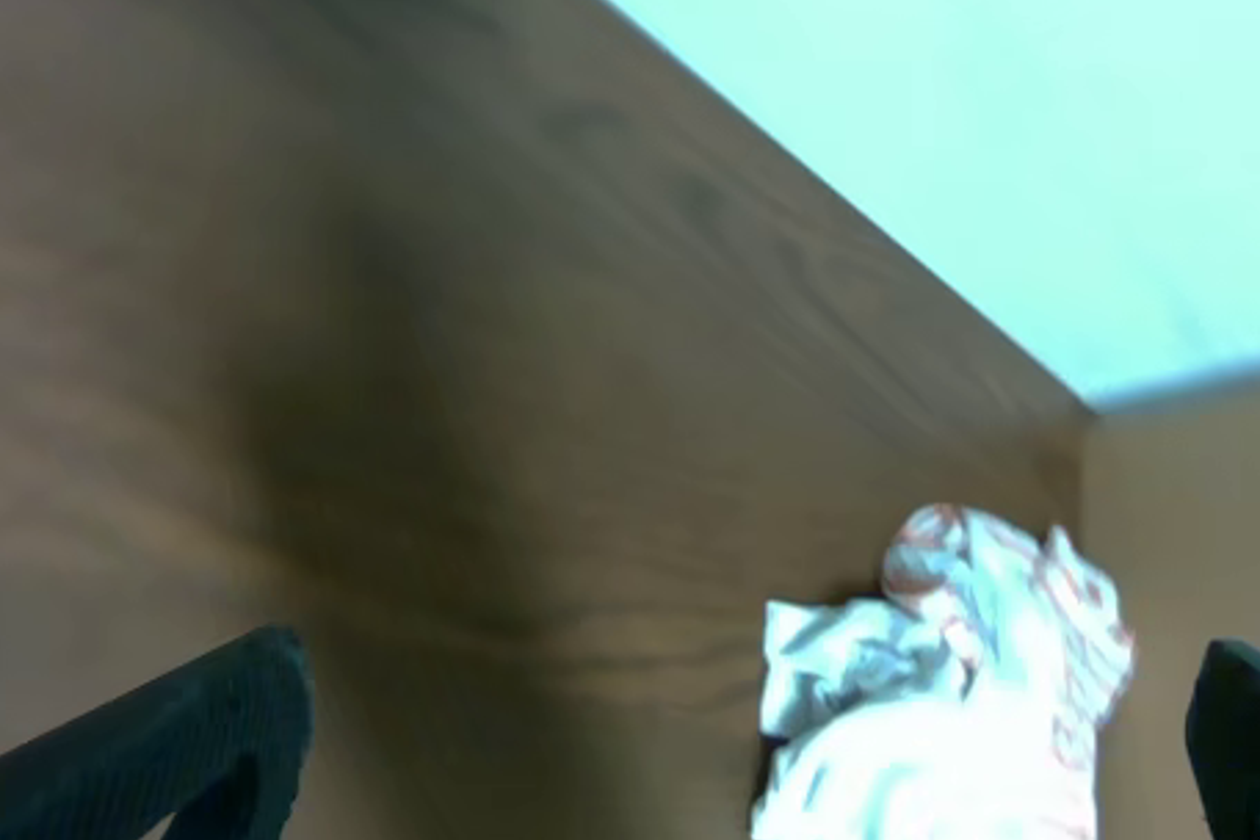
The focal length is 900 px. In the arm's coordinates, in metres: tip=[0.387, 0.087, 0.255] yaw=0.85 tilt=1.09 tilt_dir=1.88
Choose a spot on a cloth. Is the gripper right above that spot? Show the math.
Cloth: pixel (943, 686)
Spot straight below the gripper: (139, 753)
Gap right in the picture ~ 0.350 m
Gap up in the picture ~ 0.043 m
Picture right, in the arm's axes = (cos(yaw), sin(yaw)) = (cos(0.85), sin(0.85)) = (0.660, 0.751)
Picture up, in the arm's axes = (-sin(yaw), cos(yaw)) = (-0.751, 0.660)
Move = gap right * picture right + gap up * picture up = 0.350 * (0.660, 0.751) + 0.043 * (-0.751, 0.660) = (0.199, 0.291) m
Goal = tip + move = (0.387, 0.087) + (0.199, 0.291) = (0.586, 0.378) m
Length of the move = sqrt(0.199**2 + 0.291**2) = 0.353 m
Lined up (within 0.02 m)? 0.353 >= 0.02, so no
